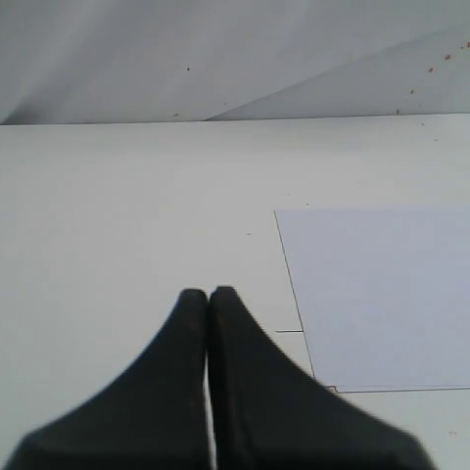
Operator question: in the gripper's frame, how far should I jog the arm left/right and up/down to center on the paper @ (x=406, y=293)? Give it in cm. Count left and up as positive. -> -16.2, -12.6
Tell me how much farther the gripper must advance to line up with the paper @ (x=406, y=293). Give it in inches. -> 9.6
